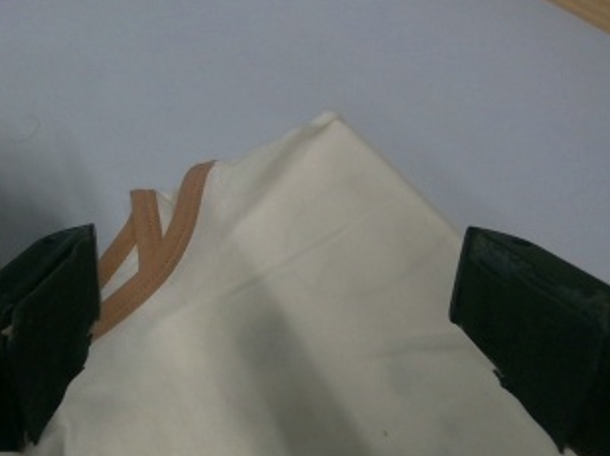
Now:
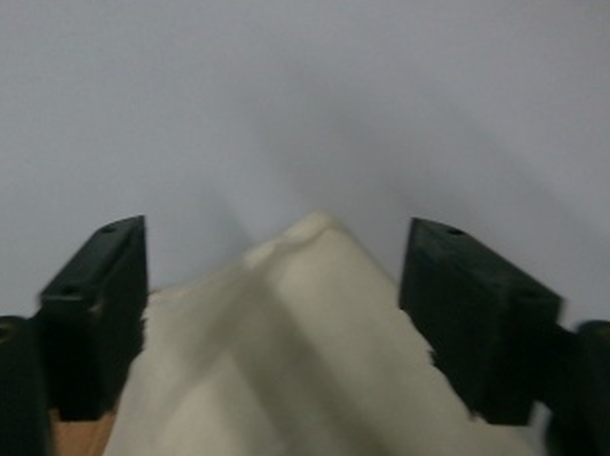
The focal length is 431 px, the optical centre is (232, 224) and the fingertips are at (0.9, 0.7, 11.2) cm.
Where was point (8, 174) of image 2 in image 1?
[114, 106]
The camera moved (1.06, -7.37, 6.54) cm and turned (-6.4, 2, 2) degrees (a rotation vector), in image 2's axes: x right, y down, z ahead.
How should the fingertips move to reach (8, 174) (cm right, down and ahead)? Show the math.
Match in image 1: (114, 106)
Lens distortion: small
Without the rotation = (114, 106) rotated by (6.4, -2, -2) degrees = (88, 56)
Parallax in y = 56 - 174 = -118 px
Pixels from centre = 56 - 224 = -168 px
Depth = (focal length * move down - pixels from centre * move ahead) / parallax = (431 * (-7.37) - (-168) * 6.54) / (-118) = (-3176.47 - (-1098.72)) / (-118) = -2077.75 / (-118) = 17.6 cm
Right of the camera = (x - centre x) * depth / focal length = (8 - 232) * 17.6 / 431 = -9.1 cm
Down from the camera = (y - centre y) * depth / focal length = (174 - 224) * 17.6 / 431 = -2.0 cm
From the fingertips = (right, down, depth) - fingertips = (-9.1, -2.0, 17.6) - (0.9, 0.7, 11.2) = (-10.0, -2.7, 6.4) cm
Would closing now pinch that exact spot? no
